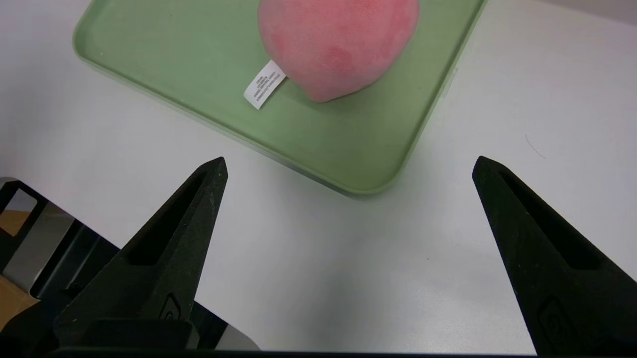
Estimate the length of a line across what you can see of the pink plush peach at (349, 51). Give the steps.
True size ≈ 10.7 cm
Edges: (266, 51), (401, 51)
Size in pixels = 401 − 266 = 135 px
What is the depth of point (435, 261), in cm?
25.0
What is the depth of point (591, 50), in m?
0.262
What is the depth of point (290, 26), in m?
0.231
